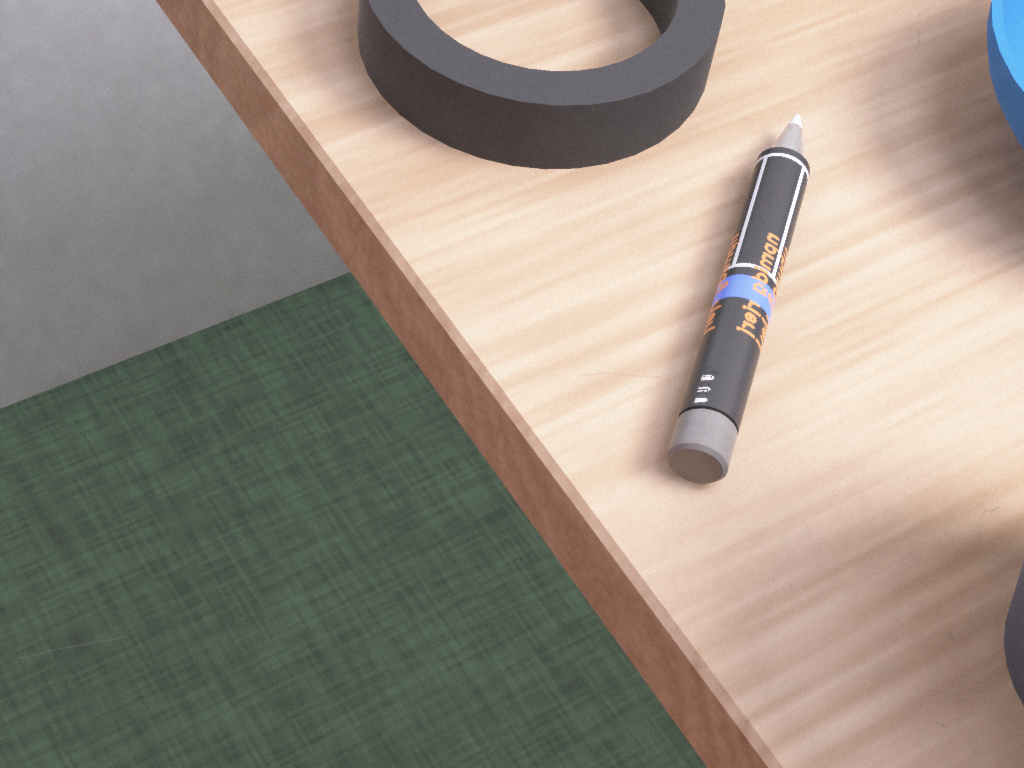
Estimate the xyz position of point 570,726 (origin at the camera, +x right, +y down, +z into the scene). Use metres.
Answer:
(0.034, 0.199, 1.087)

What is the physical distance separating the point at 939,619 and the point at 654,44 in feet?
0.574

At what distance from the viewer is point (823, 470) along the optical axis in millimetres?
456

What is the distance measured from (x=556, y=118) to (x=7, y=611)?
704 millimetres

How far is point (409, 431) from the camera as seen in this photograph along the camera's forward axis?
1203 mm

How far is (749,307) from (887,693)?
0.103m

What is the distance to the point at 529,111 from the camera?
0.491 m

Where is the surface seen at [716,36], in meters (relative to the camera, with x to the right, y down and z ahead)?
(0.056, -0.095, 0.513)

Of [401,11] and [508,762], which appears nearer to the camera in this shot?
[401,11]

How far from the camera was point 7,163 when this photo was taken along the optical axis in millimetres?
1025

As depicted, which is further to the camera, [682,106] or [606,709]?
[606,709]

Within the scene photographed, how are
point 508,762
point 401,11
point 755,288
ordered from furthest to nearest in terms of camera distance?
1. point 508,762
2. point 401,11
3. point 755,288

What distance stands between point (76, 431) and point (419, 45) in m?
0.732

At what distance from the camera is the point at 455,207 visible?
496 mm

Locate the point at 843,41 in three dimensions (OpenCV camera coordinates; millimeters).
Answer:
(98, -101, 553)

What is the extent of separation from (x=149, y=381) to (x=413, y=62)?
2.436ft

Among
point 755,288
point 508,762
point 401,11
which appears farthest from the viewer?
point 508,762

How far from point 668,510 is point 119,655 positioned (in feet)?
2.308

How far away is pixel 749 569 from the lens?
436 mm

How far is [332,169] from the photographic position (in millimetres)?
501

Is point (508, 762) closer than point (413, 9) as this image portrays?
No

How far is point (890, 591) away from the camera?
437mm

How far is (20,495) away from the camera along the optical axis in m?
1.142
